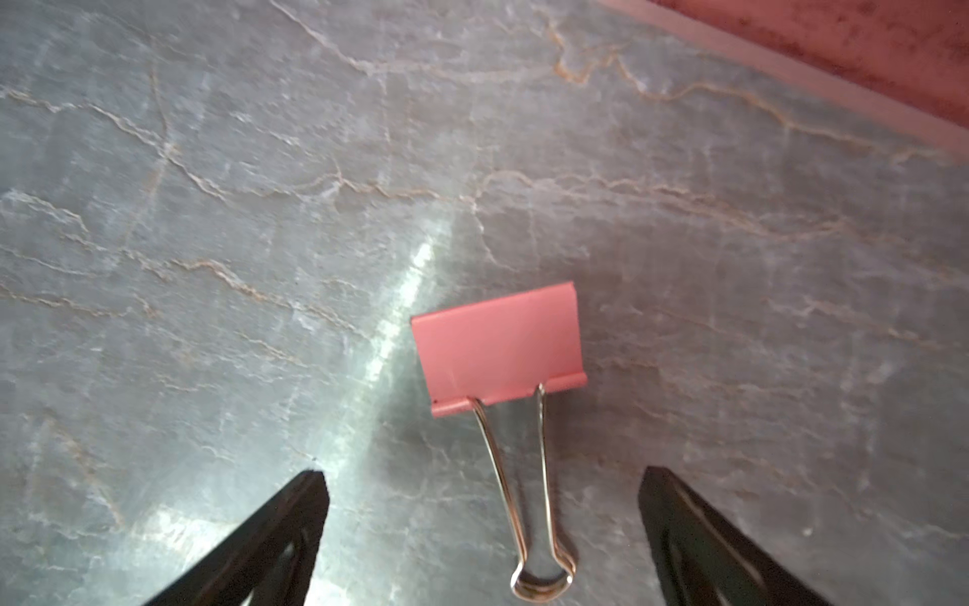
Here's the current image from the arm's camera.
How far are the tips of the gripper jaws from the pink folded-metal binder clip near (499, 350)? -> It's 3.7 centimeters.
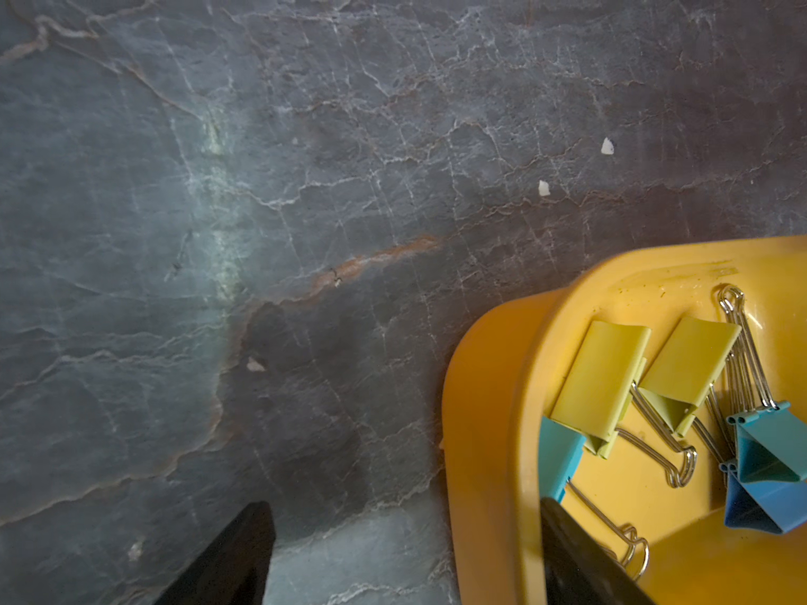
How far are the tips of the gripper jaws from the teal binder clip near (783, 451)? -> It's 20.7 centimeters.
